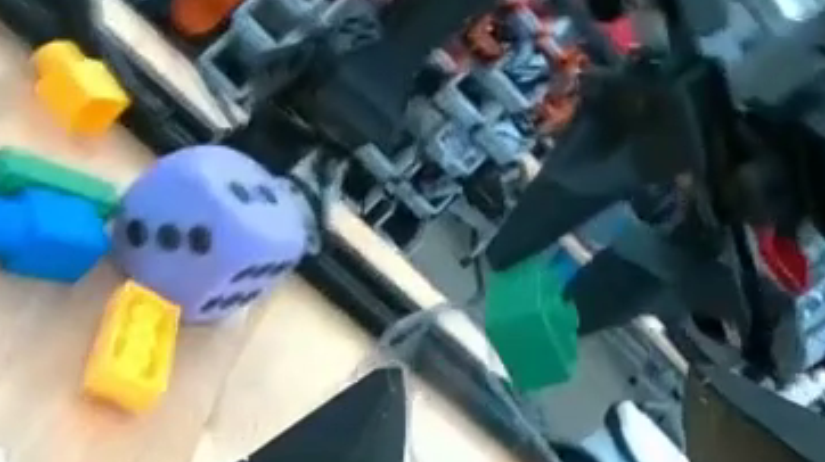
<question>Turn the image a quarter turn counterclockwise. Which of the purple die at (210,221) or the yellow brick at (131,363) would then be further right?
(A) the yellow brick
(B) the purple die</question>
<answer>(A) the yellow brick</answer>
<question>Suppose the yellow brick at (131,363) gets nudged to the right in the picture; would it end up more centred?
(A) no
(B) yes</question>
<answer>(B) yes</answer>
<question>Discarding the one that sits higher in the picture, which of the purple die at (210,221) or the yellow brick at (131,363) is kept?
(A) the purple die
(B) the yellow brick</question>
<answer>(B) the yellow brick</answer>
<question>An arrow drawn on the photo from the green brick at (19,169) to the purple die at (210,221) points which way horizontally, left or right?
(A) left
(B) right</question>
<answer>(B) right</answer>
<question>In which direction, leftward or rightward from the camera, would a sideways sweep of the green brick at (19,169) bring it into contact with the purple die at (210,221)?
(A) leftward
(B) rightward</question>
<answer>(B) rightward</answer>
